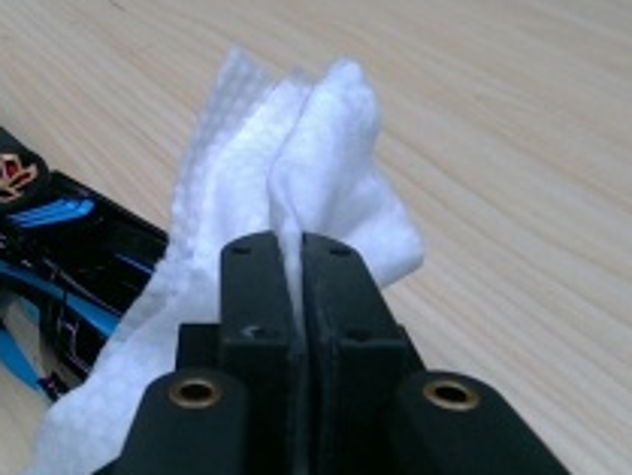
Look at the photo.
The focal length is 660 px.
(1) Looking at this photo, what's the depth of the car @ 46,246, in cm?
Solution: 13.8 cm or so.
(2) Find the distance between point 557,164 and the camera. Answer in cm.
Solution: The camera is 26.9 cm from point 557,164.
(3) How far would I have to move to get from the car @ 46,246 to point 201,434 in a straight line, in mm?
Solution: Around 94 mm.
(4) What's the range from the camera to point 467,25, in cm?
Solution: The depth is 34.0 cm.
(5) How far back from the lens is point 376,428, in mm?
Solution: Looks like 74 mm.
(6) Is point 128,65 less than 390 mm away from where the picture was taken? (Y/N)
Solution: Y
